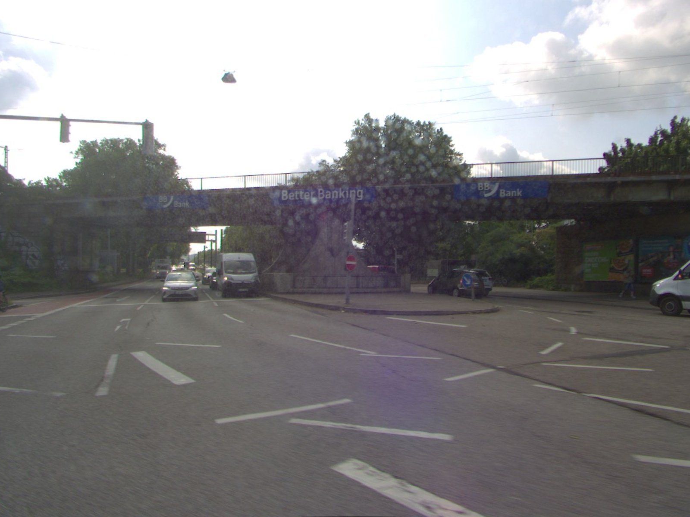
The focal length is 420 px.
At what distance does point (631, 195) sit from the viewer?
917 inches

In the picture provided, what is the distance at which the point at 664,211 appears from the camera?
997 inches

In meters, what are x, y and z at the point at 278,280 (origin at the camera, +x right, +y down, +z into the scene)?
(-3.73, 1.17, 23.75)

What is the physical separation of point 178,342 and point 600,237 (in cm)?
2777

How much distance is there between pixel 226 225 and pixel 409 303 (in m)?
26.3

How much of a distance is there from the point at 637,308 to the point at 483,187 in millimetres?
9537

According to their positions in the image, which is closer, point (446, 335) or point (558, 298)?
point (446, 335)

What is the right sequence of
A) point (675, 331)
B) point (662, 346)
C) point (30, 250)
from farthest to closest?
1. point (30, 250)
2. point (675, 331)
3. point (662, 346)

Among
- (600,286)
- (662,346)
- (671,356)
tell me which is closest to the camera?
(671,356)

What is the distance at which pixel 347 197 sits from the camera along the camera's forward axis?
26.1 m

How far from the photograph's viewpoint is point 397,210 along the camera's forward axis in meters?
28.3

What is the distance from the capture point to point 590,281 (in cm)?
2823

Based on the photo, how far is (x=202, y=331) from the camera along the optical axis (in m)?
10.7

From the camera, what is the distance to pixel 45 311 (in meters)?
15.6

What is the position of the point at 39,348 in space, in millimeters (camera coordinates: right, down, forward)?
(-5970, 1692, 8308)

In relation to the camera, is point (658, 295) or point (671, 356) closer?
point (671, 356)

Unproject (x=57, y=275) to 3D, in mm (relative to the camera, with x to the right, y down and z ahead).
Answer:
(-21499, 1186, 31814)

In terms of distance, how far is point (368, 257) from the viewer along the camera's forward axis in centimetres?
6578

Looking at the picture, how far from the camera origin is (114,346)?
8.50 meters

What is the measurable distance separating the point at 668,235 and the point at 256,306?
2247 cm

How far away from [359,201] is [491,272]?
2004 centimetres

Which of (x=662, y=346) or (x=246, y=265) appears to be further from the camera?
(x=246, y=265)

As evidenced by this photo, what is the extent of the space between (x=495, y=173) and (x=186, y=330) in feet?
64.1
